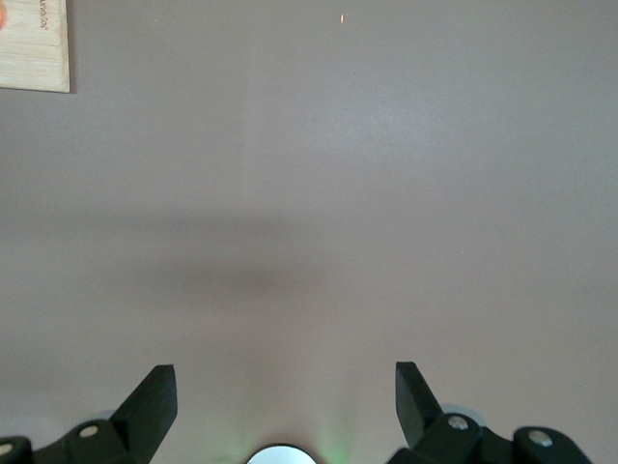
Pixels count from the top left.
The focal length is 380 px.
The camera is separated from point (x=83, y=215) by 0.624 m.
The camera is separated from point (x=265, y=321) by 0.655 m.
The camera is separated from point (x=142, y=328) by 0.660 m.
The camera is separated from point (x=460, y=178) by 0.604 m.
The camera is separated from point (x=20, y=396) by 0.689 m.
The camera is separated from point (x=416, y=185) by 0.607 m.
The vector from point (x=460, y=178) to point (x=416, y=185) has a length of 0.071 m.
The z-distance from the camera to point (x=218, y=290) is 0.645 m.
